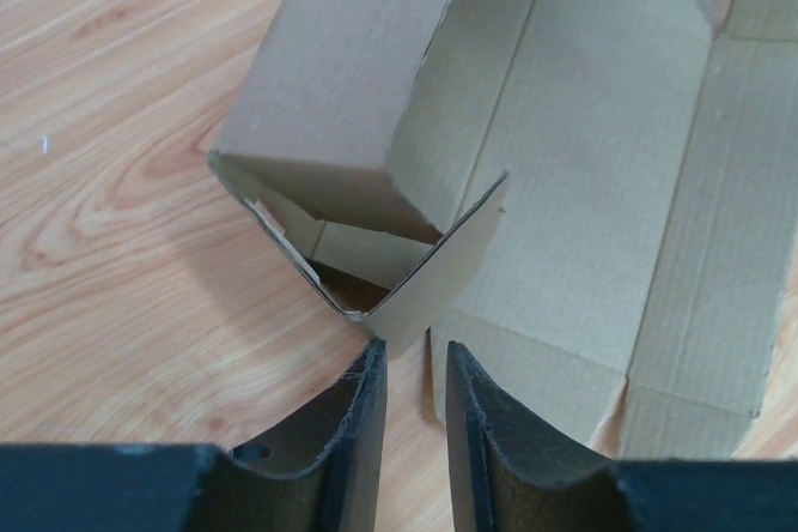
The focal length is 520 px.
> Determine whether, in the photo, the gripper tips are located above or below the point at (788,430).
above
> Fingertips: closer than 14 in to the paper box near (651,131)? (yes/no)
yes
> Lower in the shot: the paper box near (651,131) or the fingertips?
the fingertips
